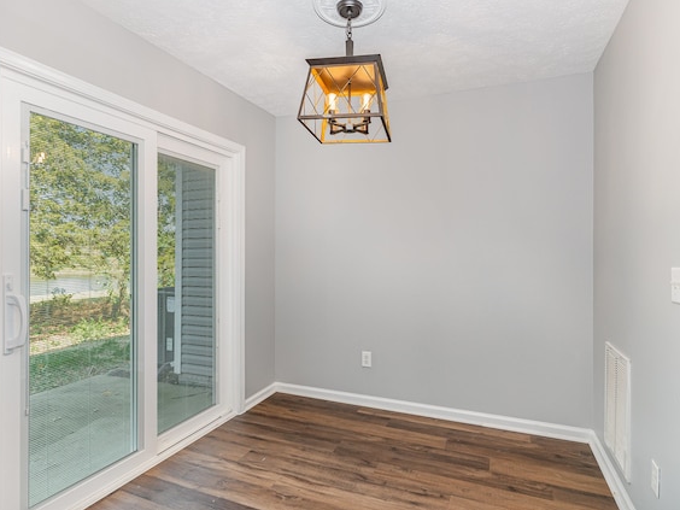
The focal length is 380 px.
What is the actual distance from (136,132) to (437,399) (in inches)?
110

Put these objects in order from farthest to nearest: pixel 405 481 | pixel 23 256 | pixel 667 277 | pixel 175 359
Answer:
pixel 175 359 → pixel 405 481 → pixel 23 256 → pixel 667 277

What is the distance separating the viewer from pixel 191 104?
265 centimetres

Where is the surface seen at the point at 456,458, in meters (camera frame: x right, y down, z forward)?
(0.75, 1.30, 2.44)

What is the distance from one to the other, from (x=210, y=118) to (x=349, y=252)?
4.87 ft

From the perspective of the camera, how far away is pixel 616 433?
204 cm

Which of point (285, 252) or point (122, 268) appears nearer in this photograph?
point (122, 268)

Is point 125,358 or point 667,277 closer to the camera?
point 667,277

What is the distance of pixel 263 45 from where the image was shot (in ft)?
7.75

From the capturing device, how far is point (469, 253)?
113 inches

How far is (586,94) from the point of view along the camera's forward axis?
257 cm

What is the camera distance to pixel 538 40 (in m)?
2.21

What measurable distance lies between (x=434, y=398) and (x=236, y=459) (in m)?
1.52

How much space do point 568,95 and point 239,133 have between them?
2445 millimetres

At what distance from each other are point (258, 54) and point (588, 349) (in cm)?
295

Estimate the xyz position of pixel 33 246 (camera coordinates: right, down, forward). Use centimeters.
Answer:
(-142, -4, 183)

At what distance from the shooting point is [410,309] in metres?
3.09

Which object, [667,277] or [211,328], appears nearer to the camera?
[667,277]

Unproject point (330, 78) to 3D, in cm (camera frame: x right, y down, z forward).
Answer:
(-4, -77, 168)

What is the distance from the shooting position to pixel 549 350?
2.68 metres

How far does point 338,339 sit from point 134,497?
1751 millimetres

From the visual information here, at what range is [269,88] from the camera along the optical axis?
2.97 metres

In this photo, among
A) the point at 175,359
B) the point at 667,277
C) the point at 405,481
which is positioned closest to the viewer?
the point at 667,277
